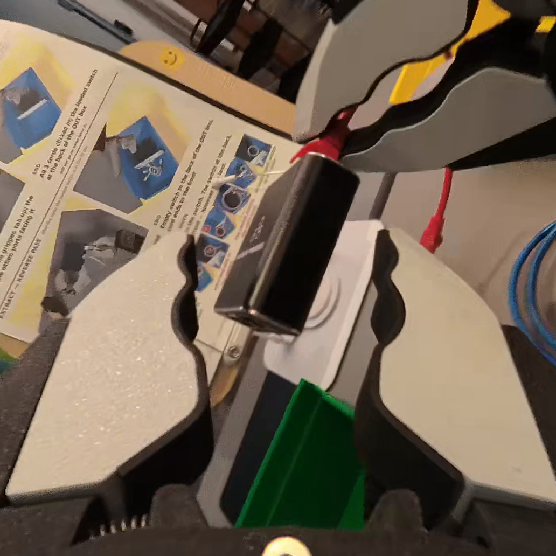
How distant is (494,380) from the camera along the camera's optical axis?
77 millimetres

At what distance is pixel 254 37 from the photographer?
8.730 ft

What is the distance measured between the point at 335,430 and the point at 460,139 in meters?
0.318

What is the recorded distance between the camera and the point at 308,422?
39.0 centimetres

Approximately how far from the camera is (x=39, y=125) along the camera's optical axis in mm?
422

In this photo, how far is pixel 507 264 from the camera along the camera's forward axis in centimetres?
37.2

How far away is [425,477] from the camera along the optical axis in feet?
0.215

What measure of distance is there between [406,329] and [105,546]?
0.205 feet

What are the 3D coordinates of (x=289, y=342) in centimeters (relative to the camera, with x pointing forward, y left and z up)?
(59.2, -1.8, -8.7)

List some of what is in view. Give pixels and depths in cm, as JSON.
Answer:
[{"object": "black switch", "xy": [282, 249], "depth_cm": 13.2}, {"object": "instruction sheet", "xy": [27, 171], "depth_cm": 41.7}]

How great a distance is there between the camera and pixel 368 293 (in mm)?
510

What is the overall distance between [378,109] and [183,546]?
2.123ft

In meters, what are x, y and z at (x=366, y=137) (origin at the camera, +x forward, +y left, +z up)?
(0.164, -0.035, 0.054)

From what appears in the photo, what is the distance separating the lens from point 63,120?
42.2 centimetres
